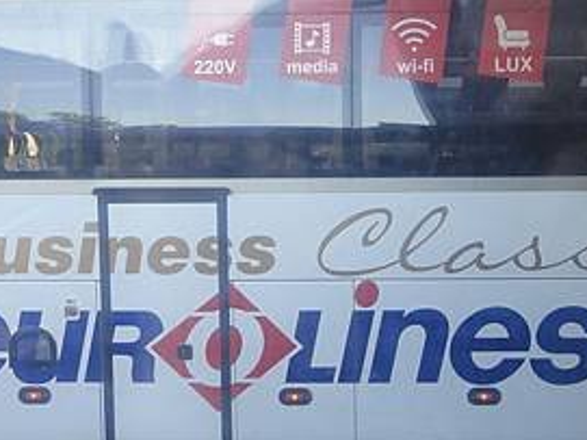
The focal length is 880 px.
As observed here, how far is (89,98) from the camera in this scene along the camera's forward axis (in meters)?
5.79

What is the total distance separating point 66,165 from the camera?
5.82 metres

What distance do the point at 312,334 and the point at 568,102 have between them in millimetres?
2204

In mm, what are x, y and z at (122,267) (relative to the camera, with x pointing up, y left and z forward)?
(-310, 1092, 5824)

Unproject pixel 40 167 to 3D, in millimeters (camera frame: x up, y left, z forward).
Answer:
(330, 1607, 5851)

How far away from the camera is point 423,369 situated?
5610mm

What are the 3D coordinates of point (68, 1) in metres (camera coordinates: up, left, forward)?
(1.39, 1.42, 5.82)

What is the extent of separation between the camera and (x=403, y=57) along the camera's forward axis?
5.51 metres

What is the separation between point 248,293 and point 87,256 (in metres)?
1.05

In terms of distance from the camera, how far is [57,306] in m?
5.87

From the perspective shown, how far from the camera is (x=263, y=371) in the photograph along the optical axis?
18.9 feet

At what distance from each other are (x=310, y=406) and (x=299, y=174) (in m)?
1.52

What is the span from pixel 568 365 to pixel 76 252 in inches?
128

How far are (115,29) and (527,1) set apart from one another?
8.58ft

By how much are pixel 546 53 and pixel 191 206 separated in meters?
2.46

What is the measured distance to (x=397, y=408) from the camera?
5.66 meters

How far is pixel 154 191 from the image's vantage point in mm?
5743

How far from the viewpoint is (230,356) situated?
5788 millimetres
